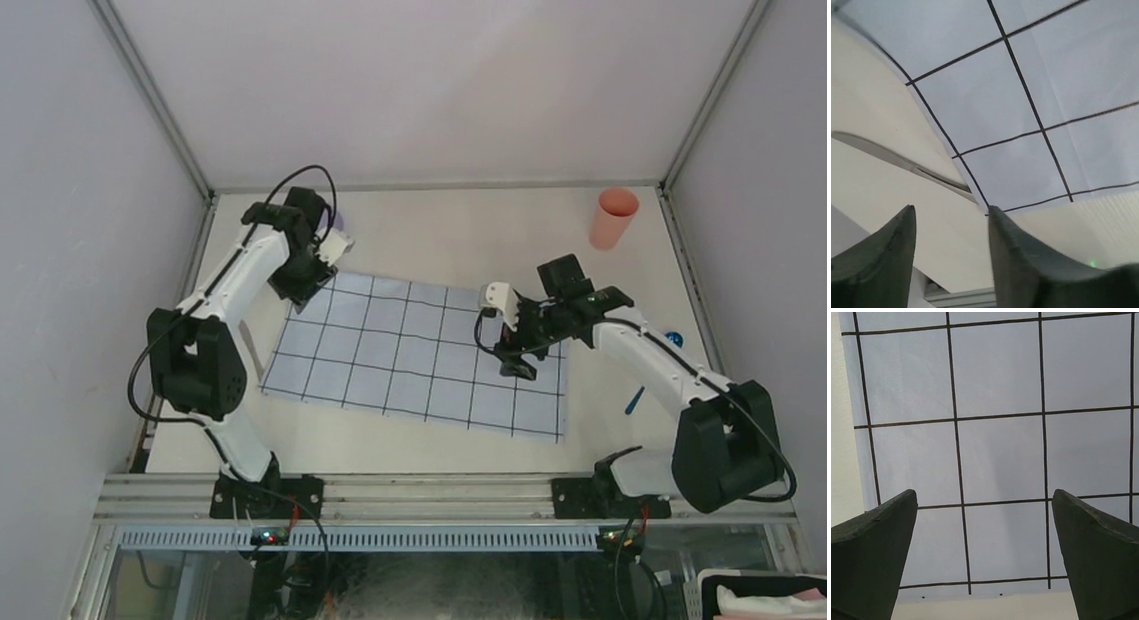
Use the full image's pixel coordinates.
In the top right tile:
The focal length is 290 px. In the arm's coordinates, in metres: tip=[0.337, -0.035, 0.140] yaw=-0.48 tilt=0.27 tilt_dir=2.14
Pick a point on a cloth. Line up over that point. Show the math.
Cloth: pixel (1050, 93)
Going straight down, the gripper lands at: (987, 97)
Gap right in the picture ~ 0.049 m
Gap up in the picture ~ 0.010 m
Picture right, in the arm's axes = (cos(yaw), sin(yaw)) = (cos(-0.48), sin(-0.48)) = (0.887, -0.462)
Picture up, in the arm's axes = (-sin(yaw), cos(yaw)) = (0.462, 0.887)
Move = gap right * picture right + gap up * picture up = 0.049 * (0.887, -0.462) + 0.010 * (0.462, 0.887) = (0.048, -0.014) m
Goal = tip + move = (0.337, -0.035) + (0.048, -0.014) = (0.385, -0.049) m
Distance to move = sqrt(0.048**2 + (-0.014)**2) = 0.050 m
Already lined up (within 0.02 m)? 0.050 >= 0.02, so no
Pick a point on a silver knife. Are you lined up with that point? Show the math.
Silver knife: pixel (902, 160)
Going straight down, the gripper lands at: (987, 97)
Gap right in the picture ~ -0.085 m
Gap up in the picture ~ -0.081 m
Picture right, in the arm's axes = (cos(yaw), sin(yaw)) = (cos(-0.48), sin(-0.48)) = (0.887, -0.462)
Picture up, in the arm's axes = (-sin(yaw), cos(yaw)) = (0.462, 0.887)
Move = gap right * picture right + gap up * picture up = -0.085 * (0.887, -0.462) + (-0.081) * (0.462, 0.887) = (-0.113, -0.033) m
Goal = tip + move = (0.337, -0.035) + (-0.113, -0.033) = (0.224, -0.068) m
Distance to move = sqrt((-0.113)**2 + (-0.033)**2) = 0.118 m
Lined up (within 0.02 m)? 0.118 >= 0.02, so no
